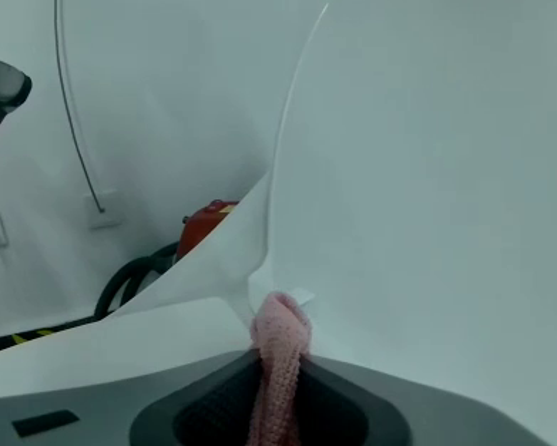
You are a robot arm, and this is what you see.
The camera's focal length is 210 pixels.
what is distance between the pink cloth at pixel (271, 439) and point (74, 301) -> approx. 76.0 cm
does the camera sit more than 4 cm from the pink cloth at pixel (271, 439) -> yes
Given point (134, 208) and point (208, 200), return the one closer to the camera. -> point (134, 208)
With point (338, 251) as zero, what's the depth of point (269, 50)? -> approx. 50.4 cm
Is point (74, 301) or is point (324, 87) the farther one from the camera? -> point (74, 301)
